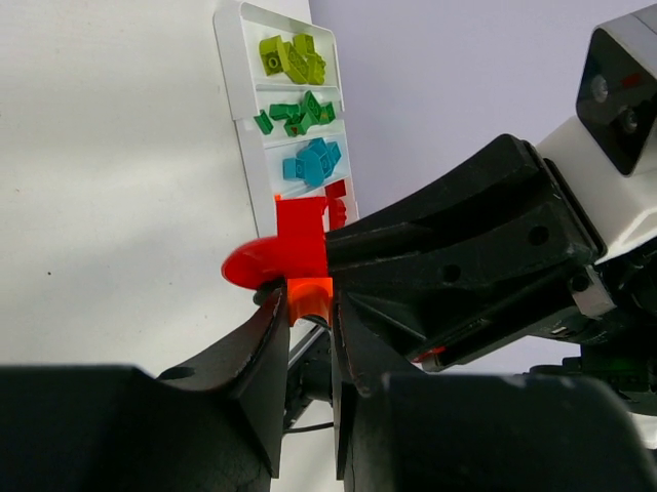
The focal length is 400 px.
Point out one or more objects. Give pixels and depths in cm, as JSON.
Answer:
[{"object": "small orange plastic brick", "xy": [307, 295], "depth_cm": 14.3}, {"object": "long white plastic tray", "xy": [235, 82], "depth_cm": 50.2}]

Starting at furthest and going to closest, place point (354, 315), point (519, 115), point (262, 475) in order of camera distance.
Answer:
point (519, 115) → point (354, 315) → point (262, 475)

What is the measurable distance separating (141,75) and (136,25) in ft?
0.158

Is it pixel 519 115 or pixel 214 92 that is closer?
pixel 214 92

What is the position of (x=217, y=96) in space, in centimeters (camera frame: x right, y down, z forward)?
(-13.7, -18.9, 49.7)

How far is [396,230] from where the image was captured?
167 millimetres

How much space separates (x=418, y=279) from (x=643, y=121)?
8.9 cm

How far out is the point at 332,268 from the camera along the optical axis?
0.574 ft

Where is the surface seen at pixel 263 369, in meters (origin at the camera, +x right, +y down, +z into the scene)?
(-0.012, 0.023, 0.077)

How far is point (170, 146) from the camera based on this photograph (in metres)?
0.433

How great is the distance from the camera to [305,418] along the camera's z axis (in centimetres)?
70.4

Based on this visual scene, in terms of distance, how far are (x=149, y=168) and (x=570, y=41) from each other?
62.0 cm

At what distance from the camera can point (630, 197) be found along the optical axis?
138 millimetres

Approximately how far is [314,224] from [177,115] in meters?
0.363

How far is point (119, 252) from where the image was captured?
379mm

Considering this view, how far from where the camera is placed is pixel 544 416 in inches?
1.27

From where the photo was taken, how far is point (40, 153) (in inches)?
12.51
